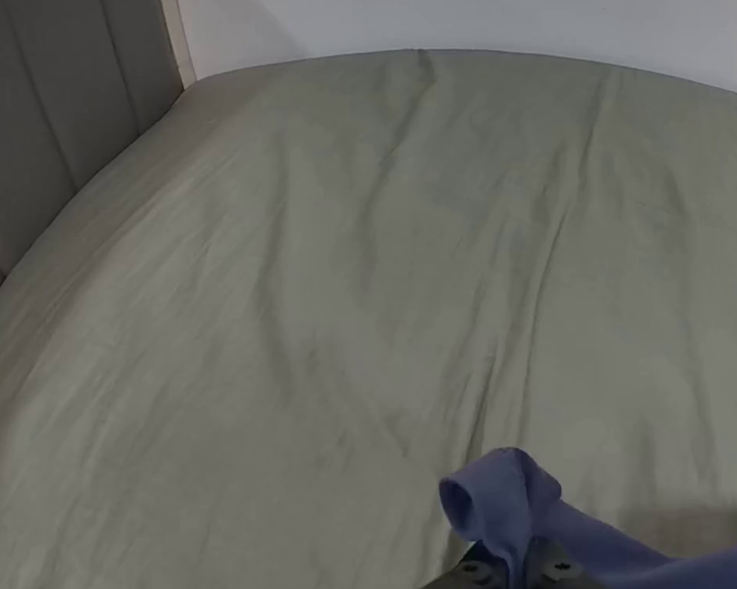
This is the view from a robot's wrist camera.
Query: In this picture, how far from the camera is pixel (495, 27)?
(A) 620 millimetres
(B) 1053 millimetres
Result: (A) 620 millimetres
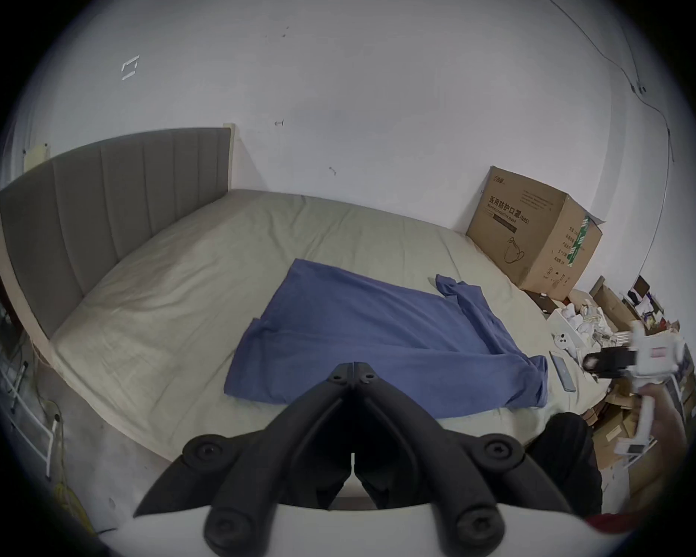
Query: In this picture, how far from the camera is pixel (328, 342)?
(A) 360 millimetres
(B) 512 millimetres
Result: (A) 360 millimetres
